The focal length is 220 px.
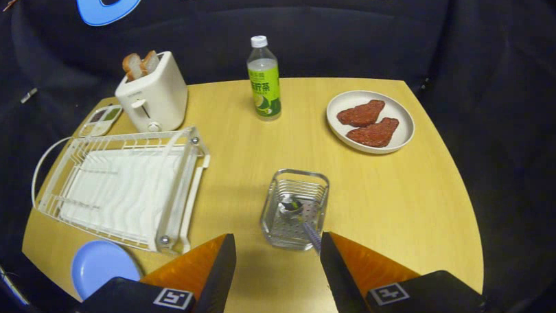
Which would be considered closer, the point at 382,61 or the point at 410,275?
the point at 410,275

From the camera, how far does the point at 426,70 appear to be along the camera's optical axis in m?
0.697

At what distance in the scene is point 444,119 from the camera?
27.61 inches

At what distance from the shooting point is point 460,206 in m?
0.319

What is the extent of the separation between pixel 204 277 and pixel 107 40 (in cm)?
91.1

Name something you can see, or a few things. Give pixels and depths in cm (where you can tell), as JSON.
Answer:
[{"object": "dish rack", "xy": [124, 187], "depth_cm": 39.8}, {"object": "blue plate", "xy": [101, 265]}, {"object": "wire basket", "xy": [296, 209]}, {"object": "table", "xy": [395, 202], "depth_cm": 35.1}]

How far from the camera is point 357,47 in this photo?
2.089ft

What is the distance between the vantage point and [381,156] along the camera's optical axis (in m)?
0.423

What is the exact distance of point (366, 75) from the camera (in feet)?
2.400

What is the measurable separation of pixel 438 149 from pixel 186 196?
1.772 feet

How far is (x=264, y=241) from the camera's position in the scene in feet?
1.090

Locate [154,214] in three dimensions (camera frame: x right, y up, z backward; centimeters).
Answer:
(-22.7, -12.4, -35.7)

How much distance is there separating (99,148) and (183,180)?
0.339 meters

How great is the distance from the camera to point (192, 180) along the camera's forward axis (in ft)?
1.354

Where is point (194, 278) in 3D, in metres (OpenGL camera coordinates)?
(-0.039, -0.067, -0.087)

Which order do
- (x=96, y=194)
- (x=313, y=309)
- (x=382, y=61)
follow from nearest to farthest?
(x=313, y=309) < (x=96, y=194) < (x=382, y=61)

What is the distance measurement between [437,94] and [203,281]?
3.234ft

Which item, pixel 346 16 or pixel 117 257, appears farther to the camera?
pixel 346 16
